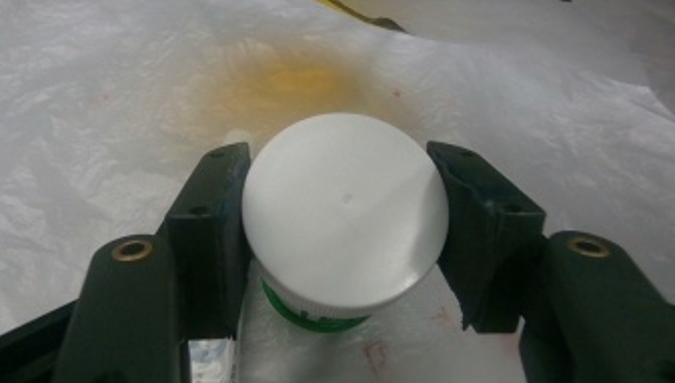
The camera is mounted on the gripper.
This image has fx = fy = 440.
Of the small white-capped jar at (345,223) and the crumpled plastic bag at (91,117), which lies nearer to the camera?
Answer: the small white-capped jar
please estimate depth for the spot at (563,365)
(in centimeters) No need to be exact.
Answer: 7cm
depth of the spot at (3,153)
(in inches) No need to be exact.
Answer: 6in
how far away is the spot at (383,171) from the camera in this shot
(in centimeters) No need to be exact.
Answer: 10cm
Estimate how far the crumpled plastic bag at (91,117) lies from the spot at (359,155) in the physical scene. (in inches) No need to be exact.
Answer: 5in
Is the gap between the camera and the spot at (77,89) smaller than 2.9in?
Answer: nope
